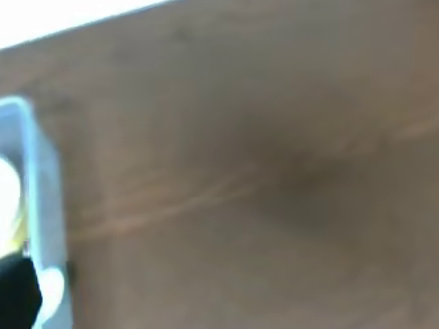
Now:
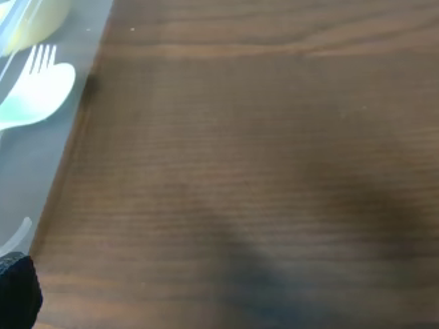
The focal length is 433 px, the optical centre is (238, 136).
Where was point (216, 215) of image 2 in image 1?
out of view
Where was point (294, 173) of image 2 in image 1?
[217, 297]
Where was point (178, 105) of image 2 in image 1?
[134, 268]
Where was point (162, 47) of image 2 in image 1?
[108, 222]
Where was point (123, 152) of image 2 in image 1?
[111, 315]
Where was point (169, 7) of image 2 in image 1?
[101, 183]
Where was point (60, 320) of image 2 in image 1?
out of view
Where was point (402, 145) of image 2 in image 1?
[274, 256]
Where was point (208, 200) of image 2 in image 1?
out of view
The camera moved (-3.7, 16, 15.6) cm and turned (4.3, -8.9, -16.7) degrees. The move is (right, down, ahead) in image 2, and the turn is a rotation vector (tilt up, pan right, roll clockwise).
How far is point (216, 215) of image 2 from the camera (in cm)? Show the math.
Same point in image 1: out of view, so can't triangulate
Depth by eye: about 23.3 cm
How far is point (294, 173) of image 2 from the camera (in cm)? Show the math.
Same point in image 1: (217, 297)
Lens distortion: small
With the camera's turn undone = (217, 297) rotated by (-4.3, 8.9, 16.7) degrees = (232, 331)
Shift in y = 331 - 173 = 158 px
Pixels from centre = 331 - 136 = 195 px
Depth = (focal length * move down - pixels from centre * move ahead) / shift = (433 * 16 - 195 * 15.6) / 158 = (6928 - 3042) / 158 = 3886 / 158 = 24.6 cm
